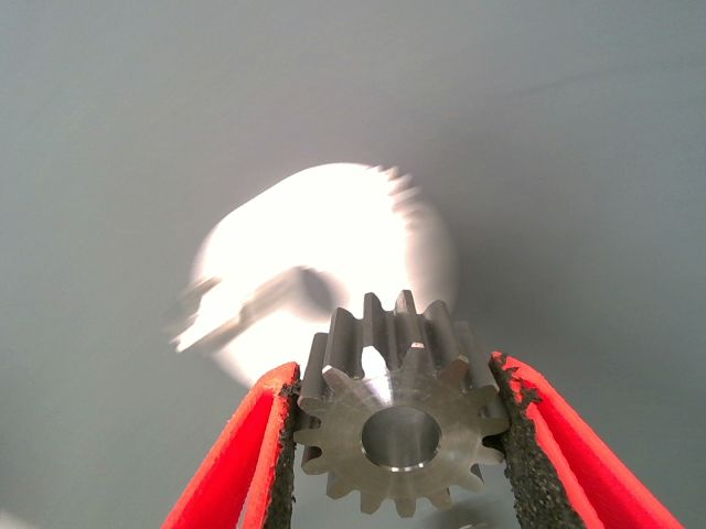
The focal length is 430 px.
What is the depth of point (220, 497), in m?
0.07
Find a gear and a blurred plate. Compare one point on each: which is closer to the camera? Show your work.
Gear: at (399, 425), depth ≈ 8.5 cm
Blurred plate: at (325, 270), depth ≈ 23.7 cm
Compare the depths: 8.5 < 23.7
Closer: gear
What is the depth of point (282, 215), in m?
0.23
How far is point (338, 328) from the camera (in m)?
0.09
